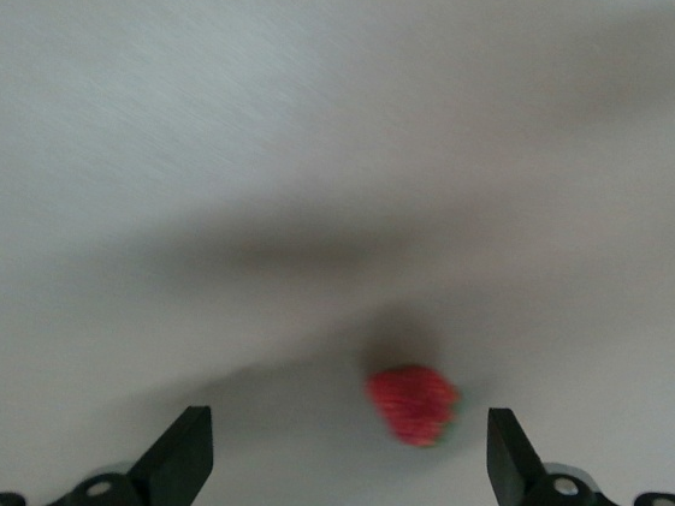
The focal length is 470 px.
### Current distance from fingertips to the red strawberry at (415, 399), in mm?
34 mm

